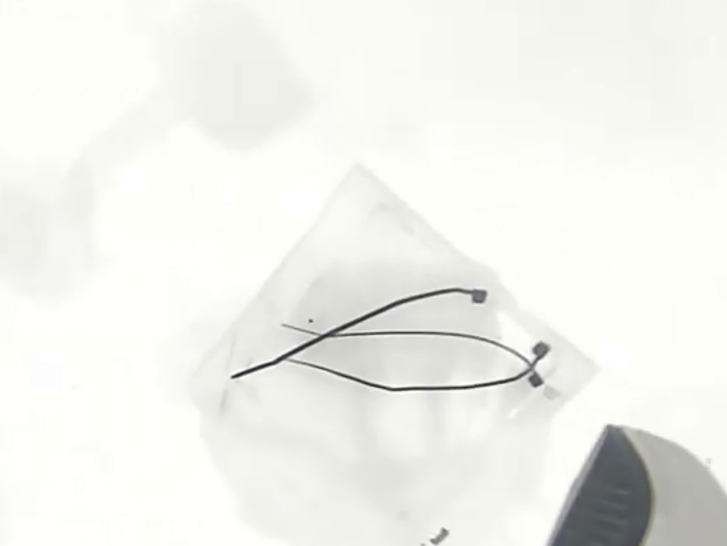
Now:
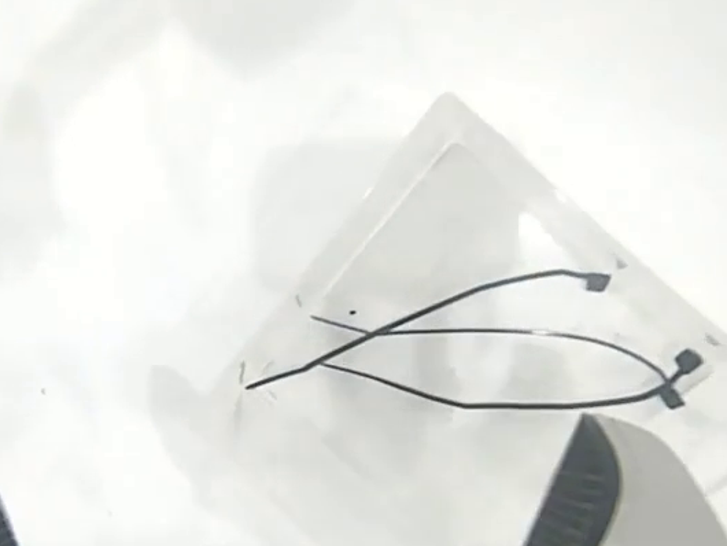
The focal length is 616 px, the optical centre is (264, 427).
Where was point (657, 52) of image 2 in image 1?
[505, 144]
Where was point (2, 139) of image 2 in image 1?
[56, 196]
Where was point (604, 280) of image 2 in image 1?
[483, 295]
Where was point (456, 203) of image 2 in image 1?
[380, 241]
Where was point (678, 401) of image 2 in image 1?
[539, 380]
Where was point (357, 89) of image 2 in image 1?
[310, 164]
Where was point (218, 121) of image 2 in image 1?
[214, 184]
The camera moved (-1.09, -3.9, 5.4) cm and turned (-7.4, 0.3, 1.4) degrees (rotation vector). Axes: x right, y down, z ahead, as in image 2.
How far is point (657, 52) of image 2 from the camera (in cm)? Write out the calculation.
Match in image 1: (505, 144)
Lens distortion: small
Corrected for the turn = (505, 144) rotated by (7.4, -0.3, -1.4) degrees = (510, 35)
Disparity in x = 510 - 657 = -147 px
Pixels from centre = 510 - 264 = 246 px
Depth = (focal length × move right - pixels from centre × move ahead) / disparity = (616 × (-1.09) - 246 × 5.4) / (-147) = (-671.44 - 1328.4) / (-147) = -1999.84 / (-147) = 13.6 cm
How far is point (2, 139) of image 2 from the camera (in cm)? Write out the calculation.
Match in image 1: (56, 196)
Lens distortion: small
Corrected for the turn = (56, 196) rotated by (7.4, -0.3, -1.4) degrees = (33, 105)
Disparity in y = 105 - 139 = -34 px
Pixels from centre = 105 - 427 = -322 px
Depth = (focal length × move down - pixels from centre × move ahead) / disparity = (616 × (-3.9) - (-322) × 5.4) / (-34) = (-2402.4 - (-1738.8)) / (-34) = -663.6 / (-34) = 19.5 cm
